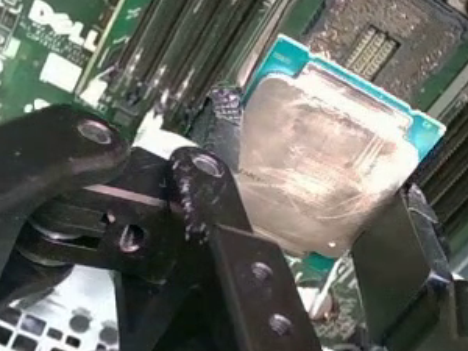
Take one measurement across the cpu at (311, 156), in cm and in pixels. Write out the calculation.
Real span ≈ 3.9 cm
Opposite edges: (241, 117), (385, 199)
Span in the image = sqrt((385 - 241)^2 + (199 - 117)^2) = 166 px
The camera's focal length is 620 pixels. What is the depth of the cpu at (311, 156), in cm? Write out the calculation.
Depth = focal length * real span / span in the image = 620 * 3.9 / 166 = 14.6 cm
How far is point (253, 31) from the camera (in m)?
0.223
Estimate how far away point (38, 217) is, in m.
0.099
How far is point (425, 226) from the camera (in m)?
0.138
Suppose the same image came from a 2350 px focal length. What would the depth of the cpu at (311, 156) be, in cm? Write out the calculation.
Depth = focal length * real span / span in the image = 2350 * 3.9 / 166 = 55.2 cm
